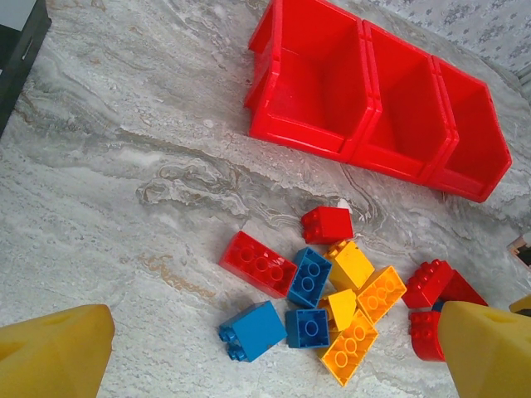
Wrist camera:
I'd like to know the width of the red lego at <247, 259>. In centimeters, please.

3.5 centimeters.

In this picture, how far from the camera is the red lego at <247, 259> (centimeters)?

28.7 centimeters.

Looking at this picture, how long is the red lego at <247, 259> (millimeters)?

67 millimeters.

